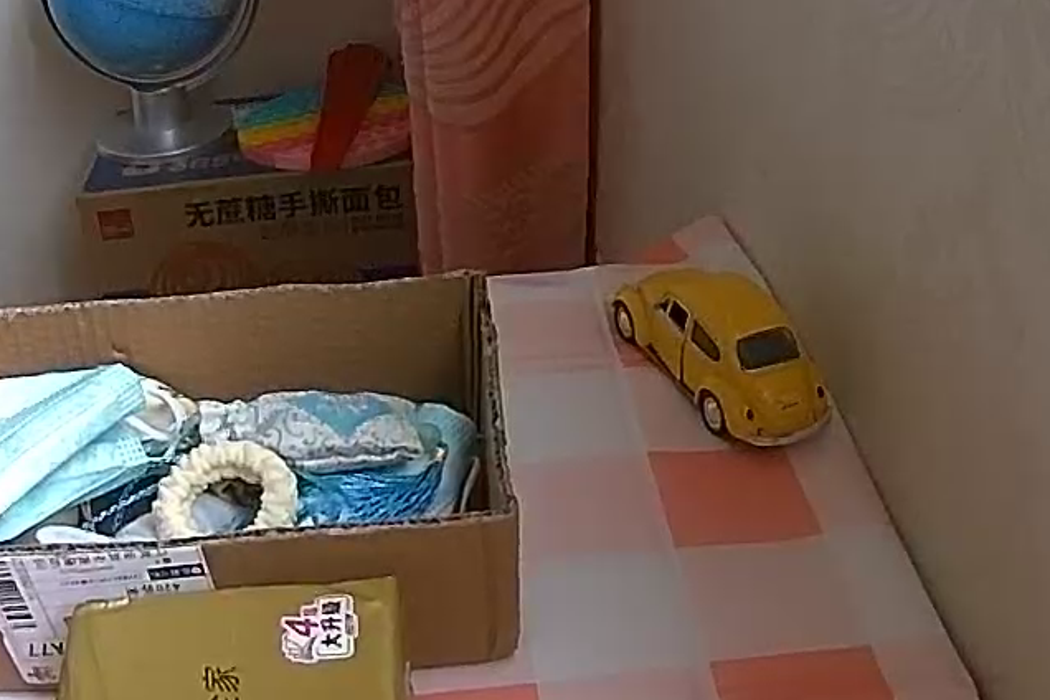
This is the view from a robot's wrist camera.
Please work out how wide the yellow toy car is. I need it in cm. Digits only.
5.1
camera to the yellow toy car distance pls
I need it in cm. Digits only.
47.4
